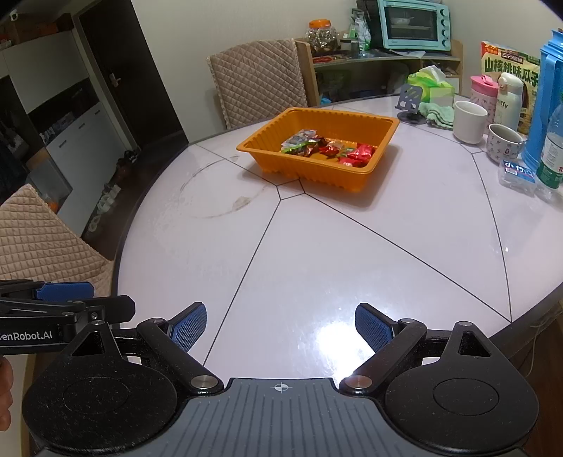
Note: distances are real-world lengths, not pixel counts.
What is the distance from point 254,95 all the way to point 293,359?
1.242 m

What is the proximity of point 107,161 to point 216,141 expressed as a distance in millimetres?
2427

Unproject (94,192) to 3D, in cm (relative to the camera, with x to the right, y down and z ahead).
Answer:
(-182.9, -49.0, 204.6)

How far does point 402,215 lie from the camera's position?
38.2cm

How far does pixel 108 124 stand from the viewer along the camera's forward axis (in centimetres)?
232.8

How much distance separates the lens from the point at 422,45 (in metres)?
0.936

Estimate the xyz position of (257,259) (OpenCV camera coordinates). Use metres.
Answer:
(-0.037, 0.024, 0.389)

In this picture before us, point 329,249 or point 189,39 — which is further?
point 189,39

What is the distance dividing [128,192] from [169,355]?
2611 millimetres

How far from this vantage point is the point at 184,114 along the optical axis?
137.1cm

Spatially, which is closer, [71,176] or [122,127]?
[71,176]

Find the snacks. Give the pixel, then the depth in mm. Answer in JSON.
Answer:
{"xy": [330, 147], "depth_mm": 504}

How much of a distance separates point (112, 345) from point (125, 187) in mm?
2723

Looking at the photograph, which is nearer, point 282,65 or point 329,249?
point 329,249

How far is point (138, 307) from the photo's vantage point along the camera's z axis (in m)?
0.376

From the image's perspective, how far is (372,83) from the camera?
52.92 inches

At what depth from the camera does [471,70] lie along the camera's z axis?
0.898 m

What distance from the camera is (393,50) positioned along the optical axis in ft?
3.188
